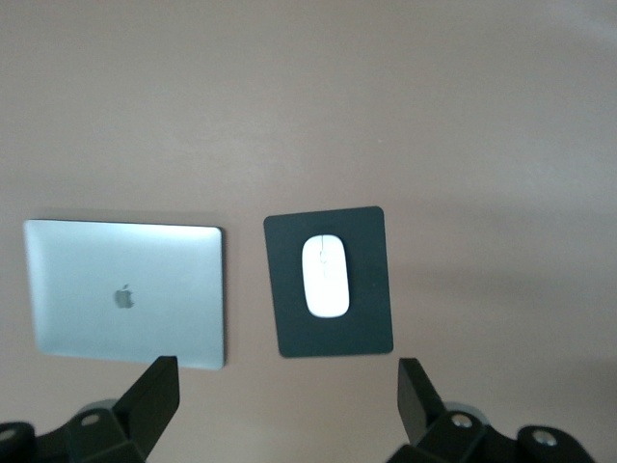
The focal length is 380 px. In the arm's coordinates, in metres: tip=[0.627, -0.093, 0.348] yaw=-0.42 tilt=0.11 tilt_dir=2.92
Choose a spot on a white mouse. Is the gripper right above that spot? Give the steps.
White mouse: pixel (324, 264)
Going straight down, the gripper lands at: (331, 255)
Offset right in the picture ≈ -0.010 m
Offset up in the picture ≈ -0.012 m
Picture right, in the arm's axes = (cos(yaw), sin(yaw)) = (cos(-0.42), sin(-0.42)) = (0.913, -0.408)
Picture up, in the arm's axes = (-sin(yaw), cos(yaw)) = (0.408, 0.913)
Move = offset right * picture right + offset up * picture up = -0.010 * (0.913, -0.408) + (-0.012) * (0.408, 0.913) = (-0.014, -0.007) m
Target = tip + move = (0.627, -0.093) + (-0.014, -0.007) = (0.613, -0.100) m
Length of the move = sqrt((-0.014)^2 + (-0.007)^2) = 0.016 m
Lined up (within 0.02 m)? 0.016 < 0.02, so yes
